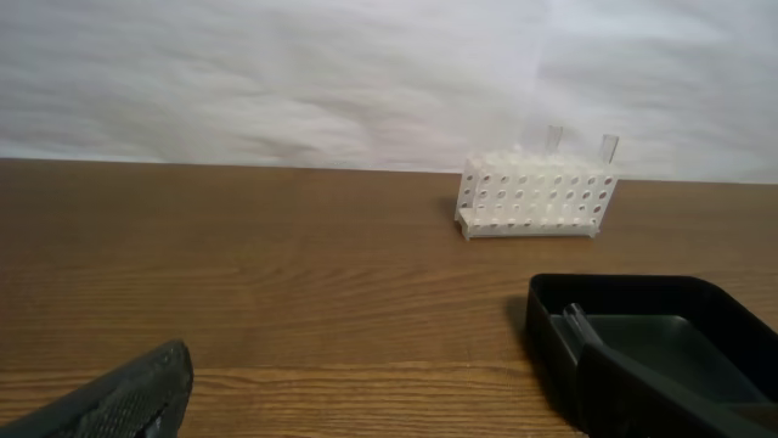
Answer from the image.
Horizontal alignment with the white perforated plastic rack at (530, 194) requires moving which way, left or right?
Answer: Right
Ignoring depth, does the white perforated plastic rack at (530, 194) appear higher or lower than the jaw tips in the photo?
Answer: Higher
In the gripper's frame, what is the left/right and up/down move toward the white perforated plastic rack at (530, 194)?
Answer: Right by 16.4 centimeters, down by 10.2 centimeters
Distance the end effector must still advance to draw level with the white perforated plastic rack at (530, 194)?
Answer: 36.0 centimeters
